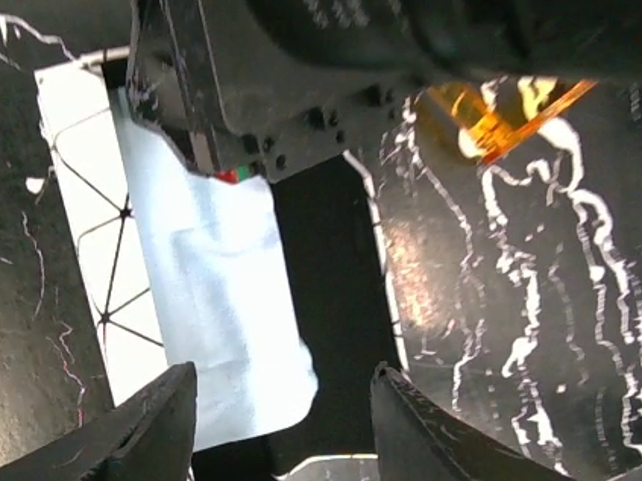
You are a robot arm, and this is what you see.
Aligning the TCP with the light blue cloth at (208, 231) requires a shift to the left.
The light blue cloth lies at roughly 22.4 cm from the camera.
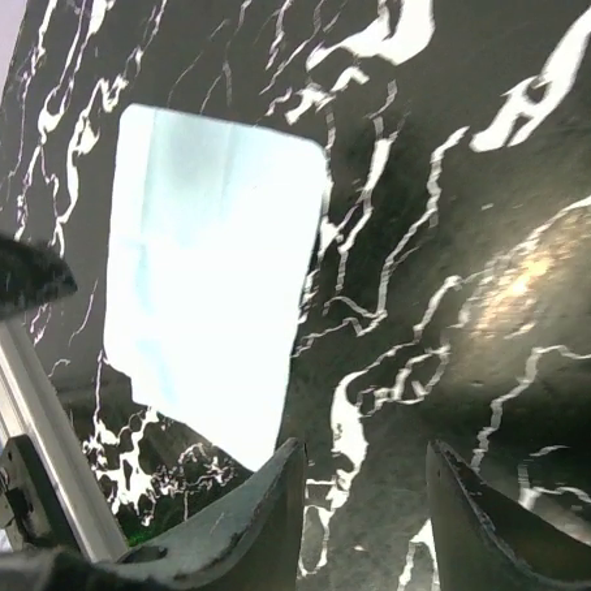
Aligning the TCP with the pale blue cloth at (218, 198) requires a shift to the left.
The pale blue cloth lies at roughly 21.0 cm from the camera.
